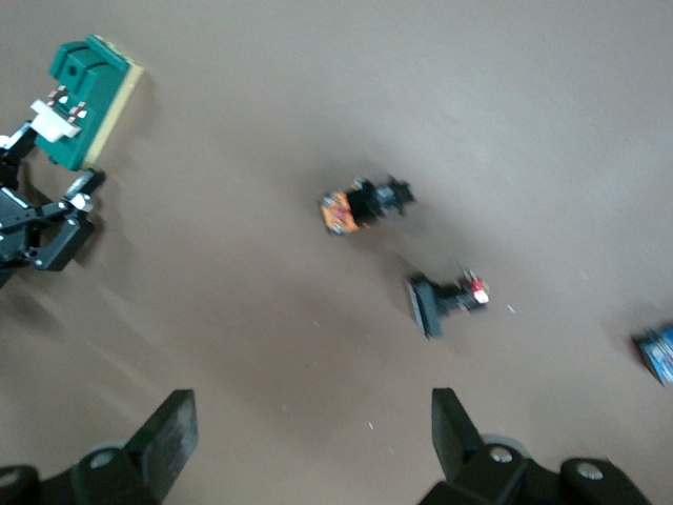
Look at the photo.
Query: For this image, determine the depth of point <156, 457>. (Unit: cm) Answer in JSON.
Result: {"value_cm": 12.0}
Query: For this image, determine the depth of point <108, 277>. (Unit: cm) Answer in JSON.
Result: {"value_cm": 44.2}
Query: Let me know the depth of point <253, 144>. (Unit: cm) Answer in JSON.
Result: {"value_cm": 37.7}
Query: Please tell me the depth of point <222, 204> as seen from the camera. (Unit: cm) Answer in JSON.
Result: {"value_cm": 39.6}
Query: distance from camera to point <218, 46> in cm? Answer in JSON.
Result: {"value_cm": 36.3}
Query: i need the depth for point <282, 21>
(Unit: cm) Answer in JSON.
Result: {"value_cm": 34.8}
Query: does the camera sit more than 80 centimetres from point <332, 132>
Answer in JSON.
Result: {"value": false}
